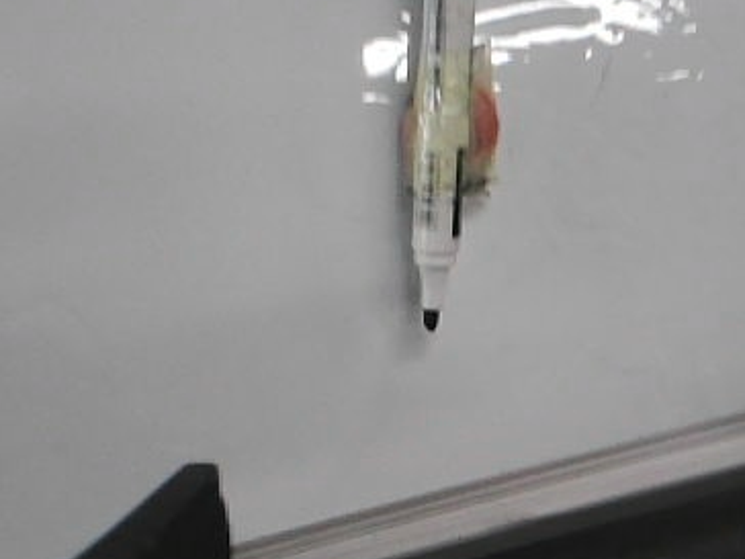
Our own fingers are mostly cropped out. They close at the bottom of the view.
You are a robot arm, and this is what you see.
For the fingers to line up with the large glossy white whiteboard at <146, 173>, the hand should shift 10.3 cm left.
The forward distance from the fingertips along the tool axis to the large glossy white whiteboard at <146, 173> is 20.4 cm.
